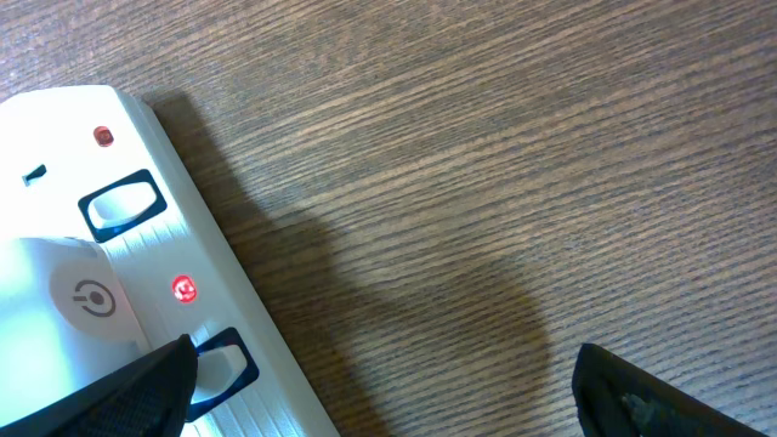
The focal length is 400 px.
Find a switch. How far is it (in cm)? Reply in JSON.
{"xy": [117, 206], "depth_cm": 11.0}
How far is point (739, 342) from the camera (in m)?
0.101
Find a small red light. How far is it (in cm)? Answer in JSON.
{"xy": [103, 137], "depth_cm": 11.7}
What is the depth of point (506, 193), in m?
0.115
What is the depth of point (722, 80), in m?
0.109
